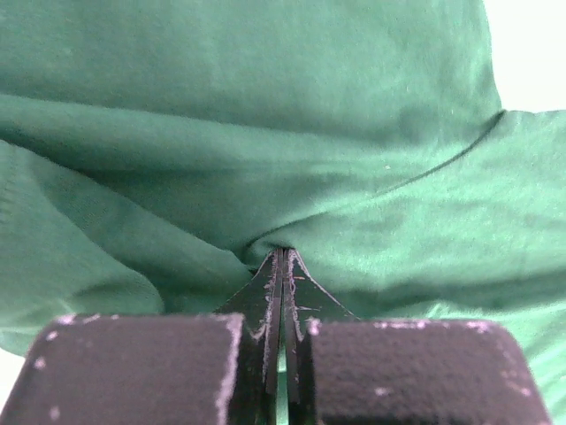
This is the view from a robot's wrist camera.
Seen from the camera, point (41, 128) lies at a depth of 4.1 inches.
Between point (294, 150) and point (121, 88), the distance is 2.5 inches.
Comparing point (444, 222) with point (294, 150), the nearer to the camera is point (294, 150).
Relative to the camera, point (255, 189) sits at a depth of 5.3 inches.
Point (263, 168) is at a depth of 5.2 inches.
